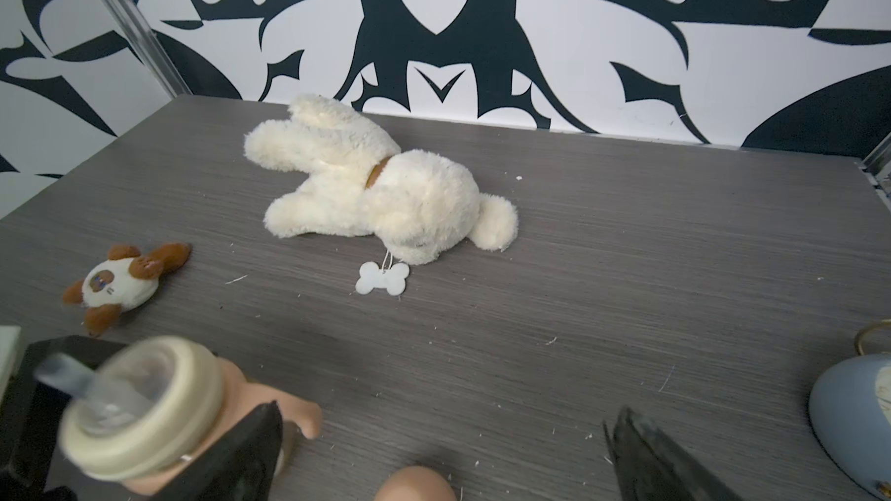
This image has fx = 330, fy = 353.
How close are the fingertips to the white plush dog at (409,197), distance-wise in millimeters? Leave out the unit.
210
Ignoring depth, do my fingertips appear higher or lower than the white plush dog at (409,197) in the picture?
lower
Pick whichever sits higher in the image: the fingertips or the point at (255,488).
the fingertips
